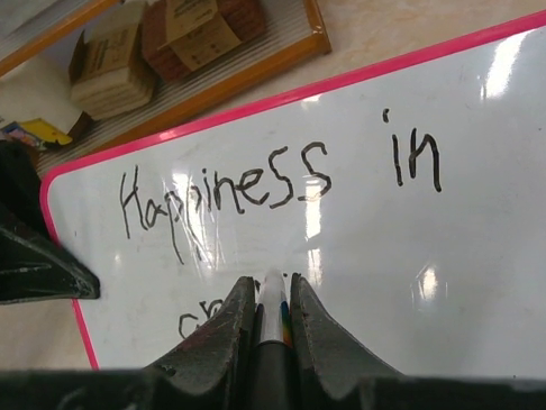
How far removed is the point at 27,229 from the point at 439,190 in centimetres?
26.1

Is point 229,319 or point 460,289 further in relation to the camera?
point 460,289

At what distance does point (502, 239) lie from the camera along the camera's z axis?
0.633 feet

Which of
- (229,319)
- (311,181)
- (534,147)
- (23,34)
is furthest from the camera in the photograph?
(23,34)

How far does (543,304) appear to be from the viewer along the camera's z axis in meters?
0.19

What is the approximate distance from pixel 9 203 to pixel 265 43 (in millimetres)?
348

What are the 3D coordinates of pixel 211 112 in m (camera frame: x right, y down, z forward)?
(-0.075, -0.113, 0.551)

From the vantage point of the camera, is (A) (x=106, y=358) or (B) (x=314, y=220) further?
(A) (x=106, y=358)

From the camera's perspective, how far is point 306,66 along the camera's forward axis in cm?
51.0

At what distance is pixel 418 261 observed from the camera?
8.26 inches

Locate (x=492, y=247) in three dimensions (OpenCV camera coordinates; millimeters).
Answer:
(100, 19, 195)

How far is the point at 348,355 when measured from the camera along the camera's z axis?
0.08 meters

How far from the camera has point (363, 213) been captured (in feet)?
0.71

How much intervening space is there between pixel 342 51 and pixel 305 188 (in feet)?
1.05

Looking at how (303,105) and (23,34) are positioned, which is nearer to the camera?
(303,105)

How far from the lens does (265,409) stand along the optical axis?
76mm

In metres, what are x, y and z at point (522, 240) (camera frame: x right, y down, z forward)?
(0.111, 0.016, 0.189)

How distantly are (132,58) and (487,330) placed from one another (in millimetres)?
520

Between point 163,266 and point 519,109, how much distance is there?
0.21m

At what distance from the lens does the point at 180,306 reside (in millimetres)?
275

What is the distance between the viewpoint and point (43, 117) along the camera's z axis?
592 millimetres

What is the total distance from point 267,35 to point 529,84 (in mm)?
419

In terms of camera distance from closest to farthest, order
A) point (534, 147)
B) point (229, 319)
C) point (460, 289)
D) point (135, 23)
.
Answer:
point (229, 319) → point (534, 147) → point (460, 289) → point (135, 23)
